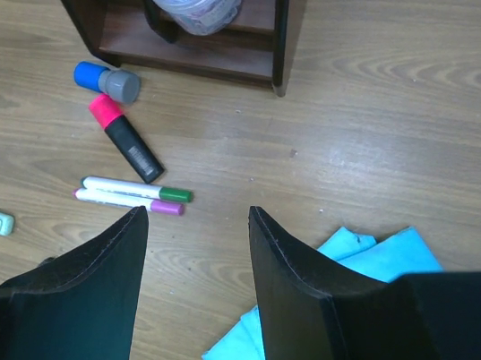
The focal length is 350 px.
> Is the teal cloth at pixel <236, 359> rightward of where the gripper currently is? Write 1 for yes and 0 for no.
1
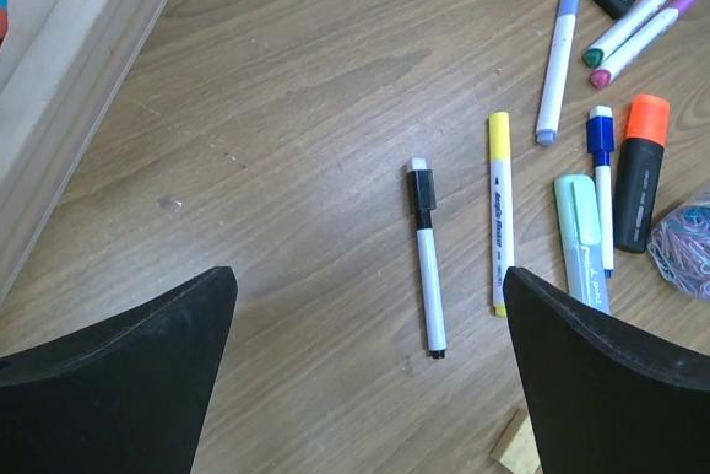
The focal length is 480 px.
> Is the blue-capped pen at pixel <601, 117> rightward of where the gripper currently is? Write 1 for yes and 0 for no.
1
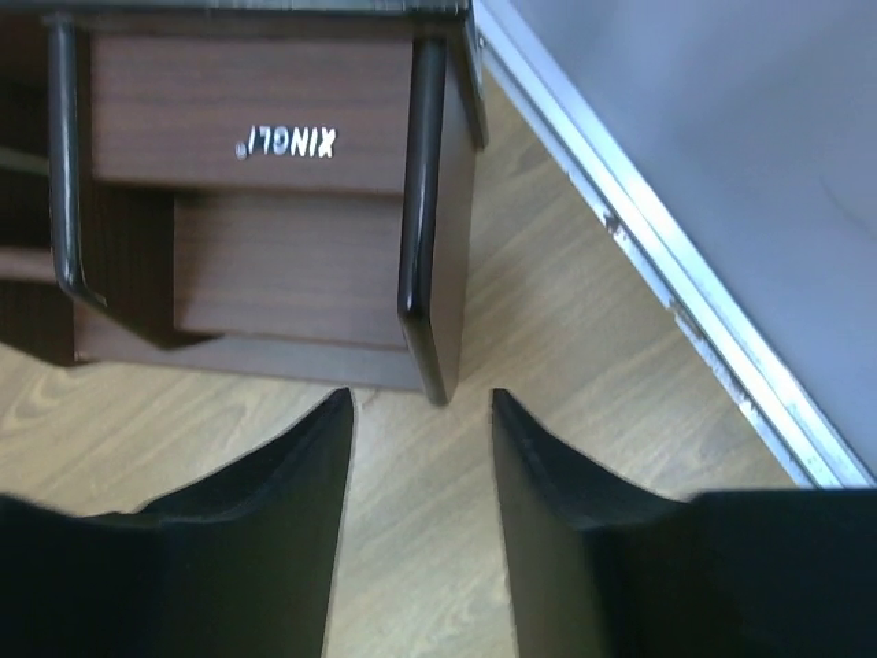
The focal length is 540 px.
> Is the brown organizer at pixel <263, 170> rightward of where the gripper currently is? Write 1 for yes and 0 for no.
0
